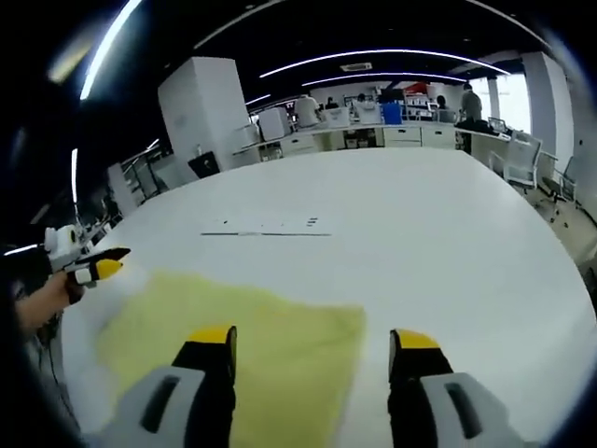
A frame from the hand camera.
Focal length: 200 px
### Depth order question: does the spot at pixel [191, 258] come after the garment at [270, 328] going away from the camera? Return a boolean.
true

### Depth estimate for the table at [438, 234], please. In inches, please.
Close to 9.1 in.

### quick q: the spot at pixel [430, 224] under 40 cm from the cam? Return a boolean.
true

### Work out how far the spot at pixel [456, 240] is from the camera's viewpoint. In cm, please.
That's 21.3 cm.

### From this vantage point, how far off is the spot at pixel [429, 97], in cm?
369.0 cm.

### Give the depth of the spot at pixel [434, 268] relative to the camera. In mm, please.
Its depth is about 190 mm.

